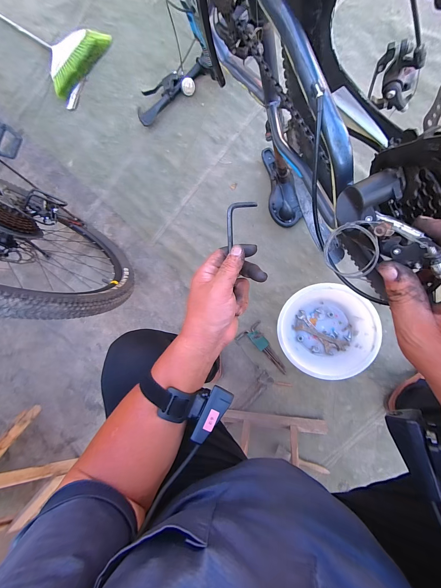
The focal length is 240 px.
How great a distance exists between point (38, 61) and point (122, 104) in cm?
44.3

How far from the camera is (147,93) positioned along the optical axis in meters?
0.840

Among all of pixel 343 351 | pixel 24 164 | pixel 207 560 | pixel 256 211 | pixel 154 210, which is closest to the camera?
pixel 207 560

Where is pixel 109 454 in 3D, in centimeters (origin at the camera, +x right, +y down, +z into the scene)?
(-12.3, 17.9, 26.5)

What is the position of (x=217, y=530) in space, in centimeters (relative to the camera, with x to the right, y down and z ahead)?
(-0.2, 19.7, 19.8)

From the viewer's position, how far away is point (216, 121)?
802 millimetres

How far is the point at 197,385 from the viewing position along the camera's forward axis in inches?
11.80

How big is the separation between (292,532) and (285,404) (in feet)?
1.784

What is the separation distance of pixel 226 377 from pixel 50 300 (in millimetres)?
540

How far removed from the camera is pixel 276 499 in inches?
10.20

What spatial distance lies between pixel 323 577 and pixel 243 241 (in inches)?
27.88

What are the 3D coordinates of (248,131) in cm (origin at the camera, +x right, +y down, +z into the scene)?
(9.2, -53.3, 78.2)

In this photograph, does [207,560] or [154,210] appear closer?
[207,560]

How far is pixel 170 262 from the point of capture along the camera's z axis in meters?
0.852

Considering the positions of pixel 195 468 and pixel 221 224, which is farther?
pixel 221 224

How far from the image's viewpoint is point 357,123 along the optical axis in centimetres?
29.1

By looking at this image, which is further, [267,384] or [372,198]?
[267,384]

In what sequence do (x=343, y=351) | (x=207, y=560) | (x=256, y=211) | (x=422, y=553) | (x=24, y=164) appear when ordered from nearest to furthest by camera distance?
(x=207, y=560), (x=422, y=553), (x=343, y=351), (x=256, y=211), (x=24, y=164)

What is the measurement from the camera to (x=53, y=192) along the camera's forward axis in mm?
921

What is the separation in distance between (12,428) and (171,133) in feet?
3.876

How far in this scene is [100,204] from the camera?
2.958 ft

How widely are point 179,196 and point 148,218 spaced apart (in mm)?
135

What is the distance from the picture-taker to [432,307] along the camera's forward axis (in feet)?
0.585
